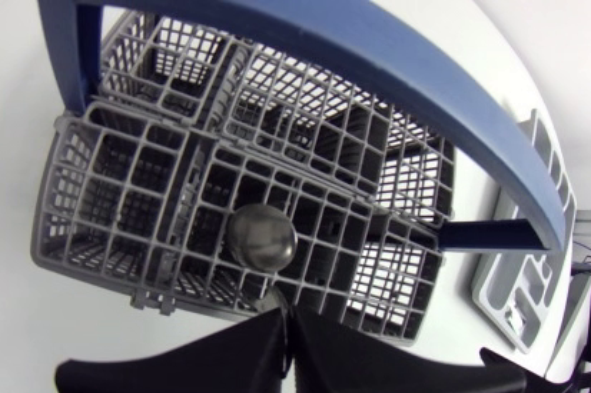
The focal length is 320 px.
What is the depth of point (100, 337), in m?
0.21
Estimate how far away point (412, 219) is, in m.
0.18
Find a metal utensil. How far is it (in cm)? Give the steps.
Location: (261, 227)
Opposite edges: (251, 268), (272, 207)
Apparent span = √((272 - 251)² + (268 - 207)²) = 65 px
Actual span ≈ 2.5 cm
Depth = focal length × actual span / apparent span = 320 × 2.5 / 65 = 12.3 cm
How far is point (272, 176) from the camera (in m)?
0.14
